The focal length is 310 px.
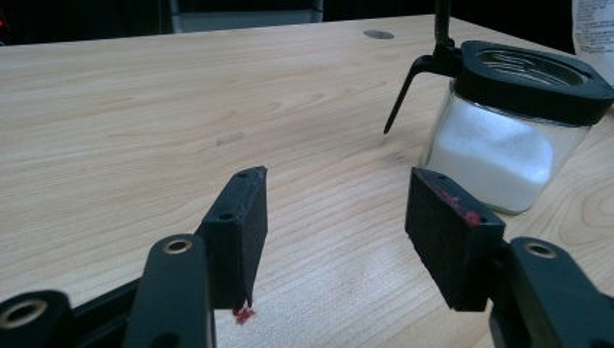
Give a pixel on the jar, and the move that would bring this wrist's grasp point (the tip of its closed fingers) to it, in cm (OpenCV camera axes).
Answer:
(507,142), offset (10.3, -2.4, 6.3)

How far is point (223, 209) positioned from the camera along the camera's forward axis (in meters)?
0.075

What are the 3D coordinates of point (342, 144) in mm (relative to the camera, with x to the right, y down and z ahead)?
(27, -25, 248)

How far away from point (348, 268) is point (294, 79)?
0.775 ft

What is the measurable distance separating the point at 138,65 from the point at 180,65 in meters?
0.043

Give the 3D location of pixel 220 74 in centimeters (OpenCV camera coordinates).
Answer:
(-9.3, -10.8, 33.1)

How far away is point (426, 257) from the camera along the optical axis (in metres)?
0.091

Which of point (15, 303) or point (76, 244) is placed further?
point (76, 244)

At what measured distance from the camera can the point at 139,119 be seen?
253mm

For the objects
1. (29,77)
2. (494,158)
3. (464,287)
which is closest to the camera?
(464,287)

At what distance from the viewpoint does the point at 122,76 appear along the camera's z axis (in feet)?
1.025

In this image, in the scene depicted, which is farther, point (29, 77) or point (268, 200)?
point (29, 77)

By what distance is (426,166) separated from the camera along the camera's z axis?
0.213 m

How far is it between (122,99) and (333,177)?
20.4 cm

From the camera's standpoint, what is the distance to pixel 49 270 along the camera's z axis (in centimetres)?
14.7

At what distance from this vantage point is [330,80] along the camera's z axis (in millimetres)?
343

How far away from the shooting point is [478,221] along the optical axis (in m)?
0.070

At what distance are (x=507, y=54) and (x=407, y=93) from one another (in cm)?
13.3
